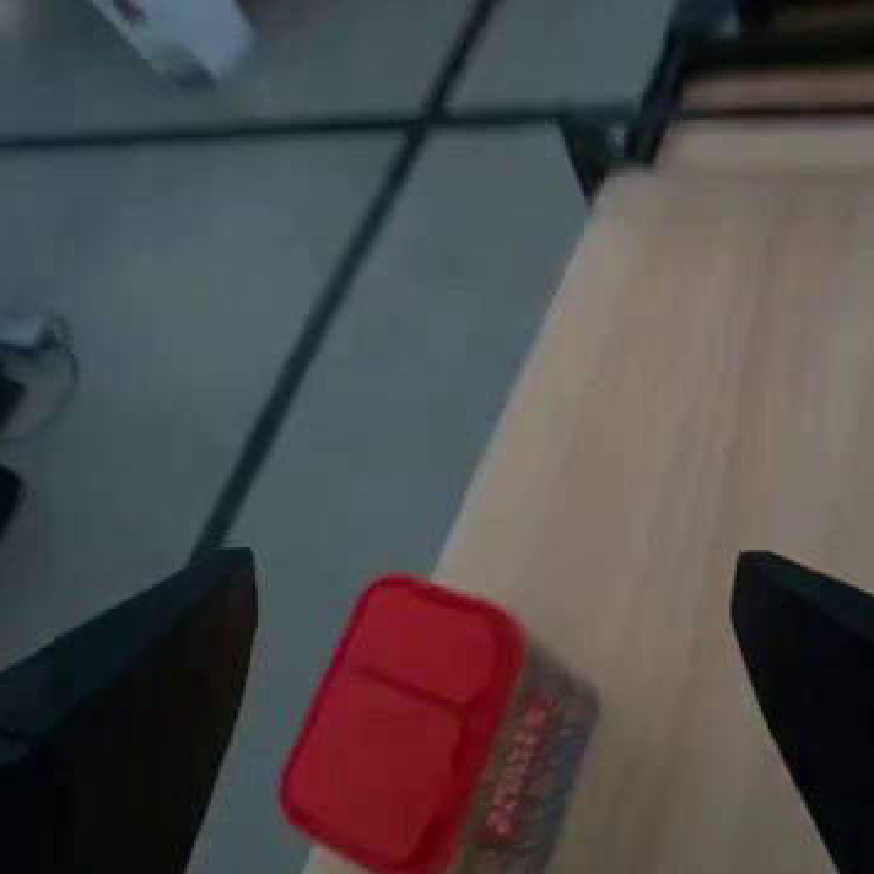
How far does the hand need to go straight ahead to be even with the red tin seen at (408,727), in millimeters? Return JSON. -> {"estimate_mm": 48}
